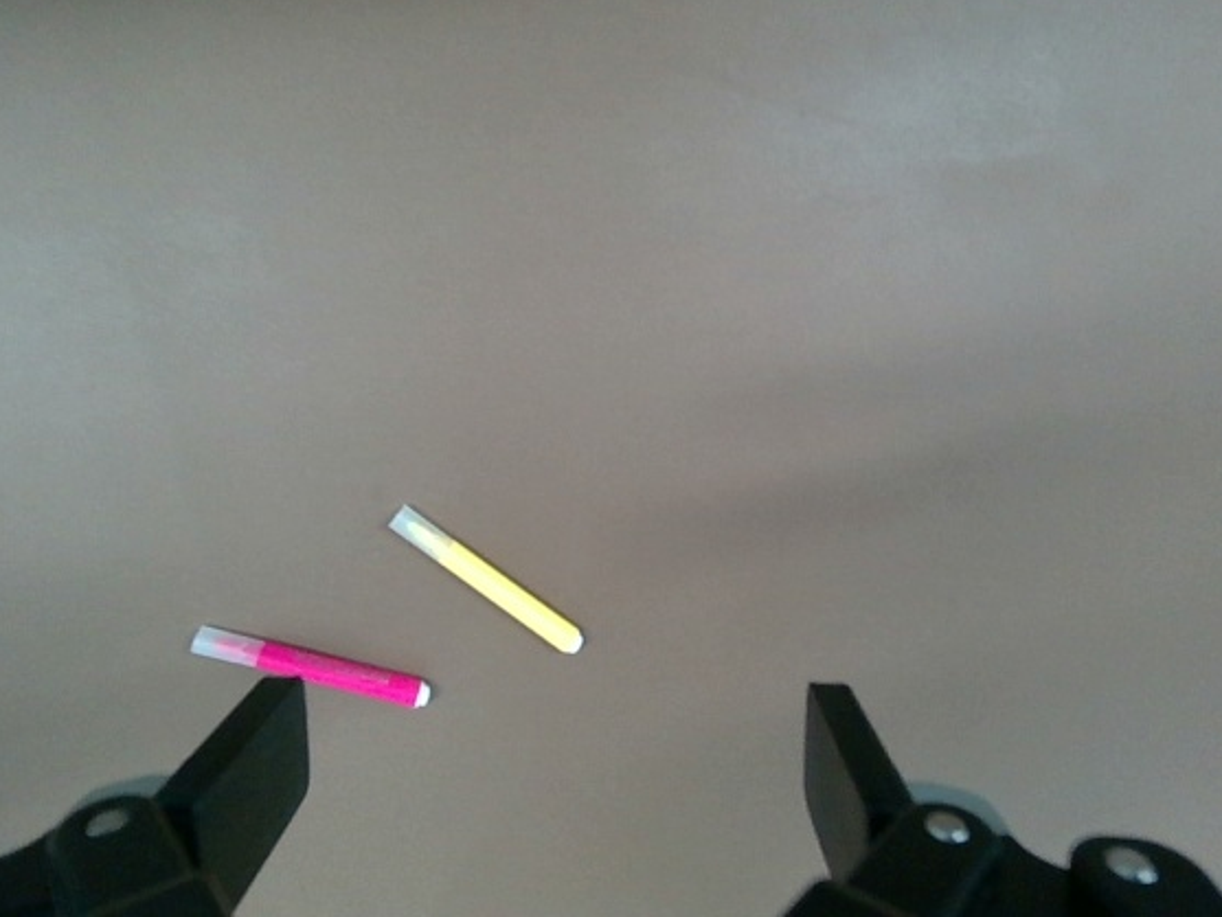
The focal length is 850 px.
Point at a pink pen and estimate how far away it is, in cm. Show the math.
Pixel: (279, 659)
Edge pixels: (195, 638), (429, 696)
Size in pixels = sqrt((429 - 195)^2 + (696 - 638)^2) = 241 px
Physical size ≈ 13.3 cm
Distance from the camera = focal length * physical size / size in pixels = 850 * 13.3 / 241 = 46.9 cm
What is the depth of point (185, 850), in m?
0.11
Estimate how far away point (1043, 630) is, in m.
0.55
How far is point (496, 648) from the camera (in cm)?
49.5
